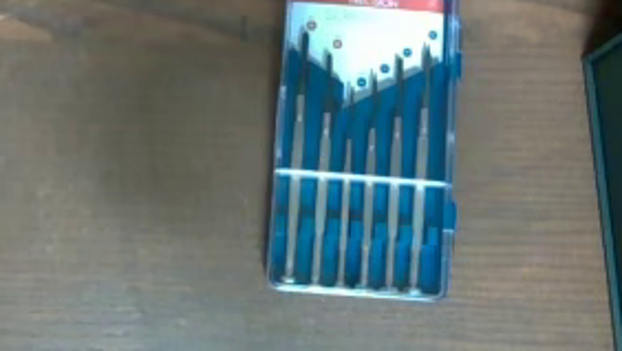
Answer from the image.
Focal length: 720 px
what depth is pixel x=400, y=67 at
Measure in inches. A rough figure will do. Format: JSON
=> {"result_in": 12}
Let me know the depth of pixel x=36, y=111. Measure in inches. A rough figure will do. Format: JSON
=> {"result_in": 11}
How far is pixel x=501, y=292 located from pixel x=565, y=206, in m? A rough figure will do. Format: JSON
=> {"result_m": 0.05}
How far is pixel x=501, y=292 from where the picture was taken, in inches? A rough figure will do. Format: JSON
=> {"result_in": 12}
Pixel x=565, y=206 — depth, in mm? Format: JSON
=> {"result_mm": 307}
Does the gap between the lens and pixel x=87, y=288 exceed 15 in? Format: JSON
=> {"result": false}
